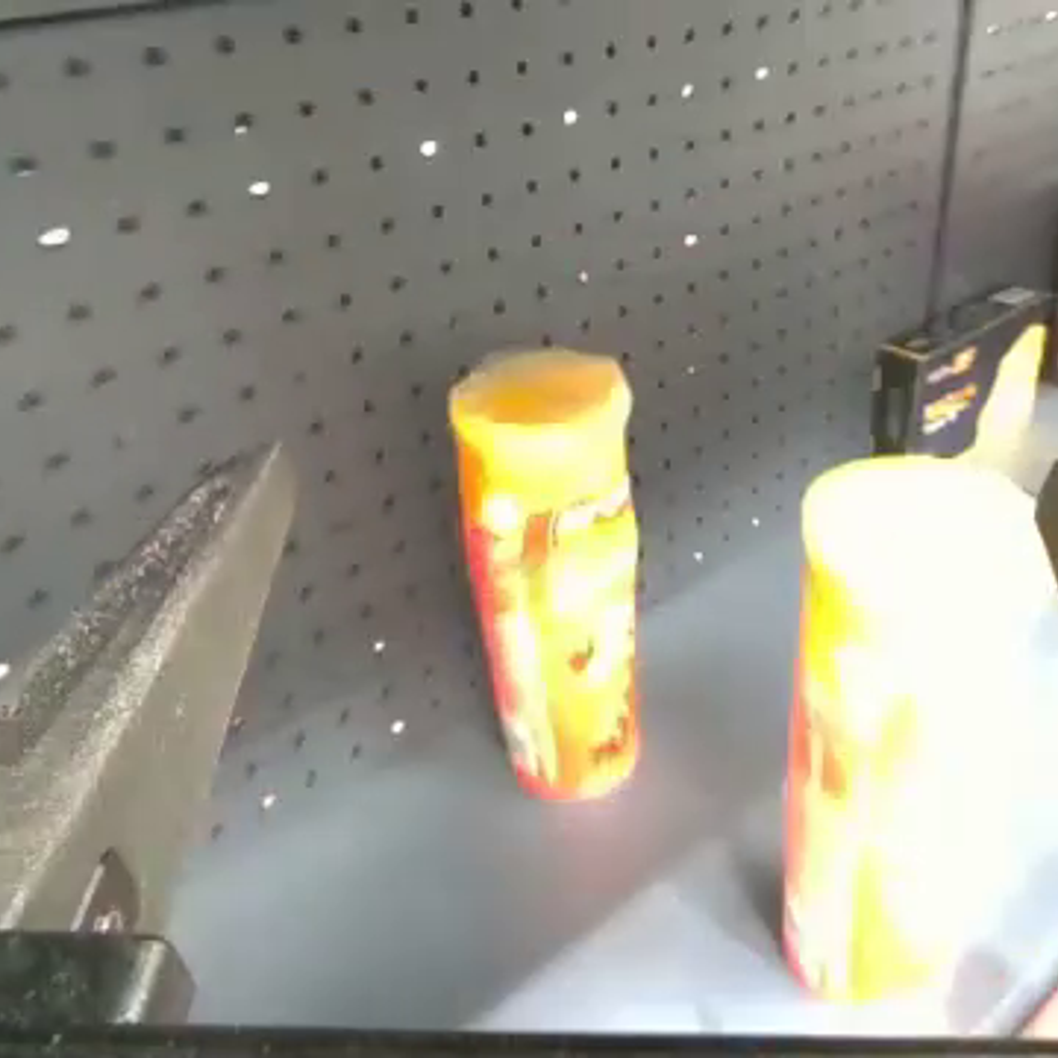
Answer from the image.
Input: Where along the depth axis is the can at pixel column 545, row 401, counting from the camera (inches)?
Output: The depth is 14.9 in.
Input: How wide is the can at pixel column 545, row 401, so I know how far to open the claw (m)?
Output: My estimate is 0.072 m.
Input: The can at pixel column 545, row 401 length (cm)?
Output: Probably 21.6 cm.
